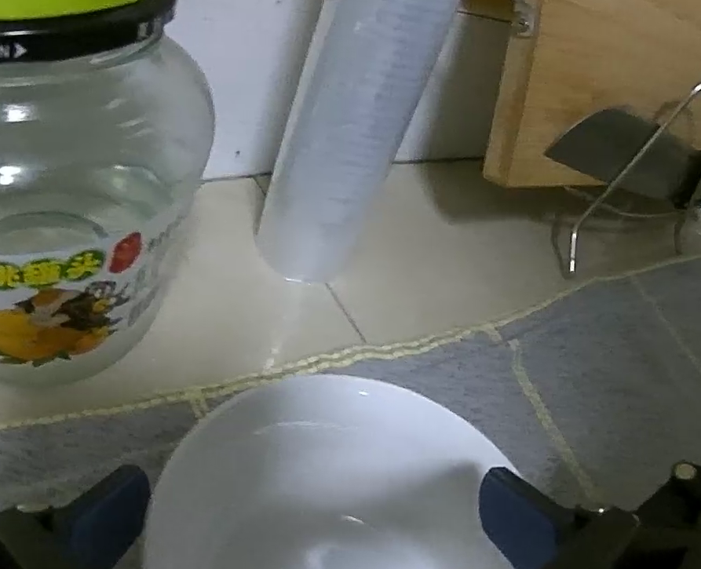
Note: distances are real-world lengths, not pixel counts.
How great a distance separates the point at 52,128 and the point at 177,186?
43 millimetres

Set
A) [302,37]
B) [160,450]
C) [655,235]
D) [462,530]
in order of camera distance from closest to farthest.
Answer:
1. [462,530]
2. [160,450]
3. [302,37]
4. [655,235]

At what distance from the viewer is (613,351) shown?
0.30m

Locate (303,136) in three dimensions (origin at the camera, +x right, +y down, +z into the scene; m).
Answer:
(-0.018, -0.057, 0.219)

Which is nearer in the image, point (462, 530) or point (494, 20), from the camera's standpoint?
point (462, 530)

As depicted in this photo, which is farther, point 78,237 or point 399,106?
point 399,106

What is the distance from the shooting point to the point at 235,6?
0.23 metres

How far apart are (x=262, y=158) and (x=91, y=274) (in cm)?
16.9

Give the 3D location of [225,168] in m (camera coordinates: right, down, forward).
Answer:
(-0.064, -0.060, 0.294)

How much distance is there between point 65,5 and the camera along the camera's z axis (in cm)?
10.5

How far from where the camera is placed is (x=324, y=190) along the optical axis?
0.23 m

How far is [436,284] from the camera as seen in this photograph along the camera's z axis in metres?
0.29

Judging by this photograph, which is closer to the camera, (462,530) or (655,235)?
(462,530)

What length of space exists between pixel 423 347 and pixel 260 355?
0.07 metres

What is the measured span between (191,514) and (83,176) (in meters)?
0.09

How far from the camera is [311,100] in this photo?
210mm

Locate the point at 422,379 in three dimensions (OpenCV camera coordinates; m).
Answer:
(0.030, 0.039, 0.237)

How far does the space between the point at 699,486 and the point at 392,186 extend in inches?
9.55

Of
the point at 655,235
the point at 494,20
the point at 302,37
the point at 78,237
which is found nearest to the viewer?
the point at 78,237

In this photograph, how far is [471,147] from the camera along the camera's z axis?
39.0 centimetres

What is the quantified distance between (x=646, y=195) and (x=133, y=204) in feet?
1.16

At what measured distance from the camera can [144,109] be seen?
0.14m

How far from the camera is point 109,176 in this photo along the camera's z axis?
0.14 m
